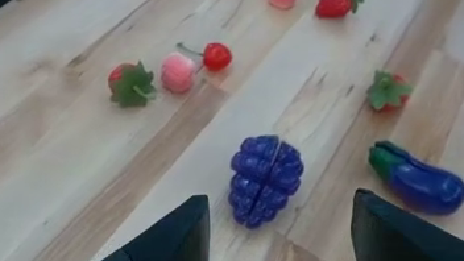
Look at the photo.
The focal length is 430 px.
What is the vector from the point where the gripper's fingertips close together to the eggplant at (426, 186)? Camera axes: x right, y down, z forward. Unit: centimetres. 12.5, 1.6, 19.8
